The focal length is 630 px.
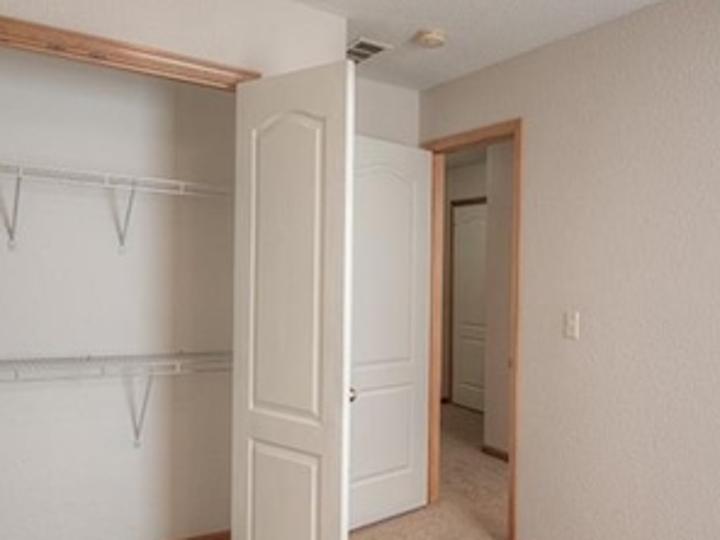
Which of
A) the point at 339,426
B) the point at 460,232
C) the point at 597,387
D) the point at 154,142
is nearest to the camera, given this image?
the point at 339,426

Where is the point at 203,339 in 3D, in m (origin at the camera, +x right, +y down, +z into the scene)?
(-0.74, 0.34, 3.23)

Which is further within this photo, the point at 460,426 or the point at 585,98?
the point at 460,426

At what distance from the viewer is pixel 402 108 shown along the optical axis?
147 inches

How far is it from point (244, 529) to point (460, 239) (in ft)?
13.6

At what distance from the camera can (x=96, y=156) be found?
9.77ft

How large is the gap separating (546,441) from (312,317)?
137cm

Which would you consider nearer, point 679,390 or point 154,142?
point 679,390

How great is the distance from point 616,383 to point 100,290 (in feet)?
7.51

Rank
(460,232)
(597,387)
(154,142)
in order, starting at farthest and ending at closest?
(460,232) → (154,142) → (597,387)

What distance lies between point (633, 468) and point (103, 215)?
252 cm

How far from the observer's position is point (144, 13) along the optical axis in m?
2.41

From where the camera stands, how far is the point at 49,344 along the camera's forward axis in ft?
9.59

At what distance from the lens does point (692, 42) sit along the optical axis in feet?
7.32

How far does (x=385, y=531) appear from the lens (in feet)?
11.0

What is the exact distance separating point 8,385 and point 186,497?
93 cm

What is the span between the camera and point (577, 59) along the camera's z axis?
2716 millimetres

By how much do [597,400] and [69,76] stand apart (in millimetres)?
2645

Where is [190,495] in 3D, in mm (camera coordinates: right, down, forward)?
(-785, 1089, 3187)

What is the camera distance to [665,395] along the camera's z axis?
2.30 metres

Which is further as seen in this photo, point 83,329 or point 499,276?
point 499,276

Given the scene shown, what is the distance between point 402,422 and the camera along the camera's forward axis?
11.8ft

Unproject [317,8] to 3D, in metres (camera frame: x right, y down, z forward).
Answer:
(-0.16, -1.10, 2.73)
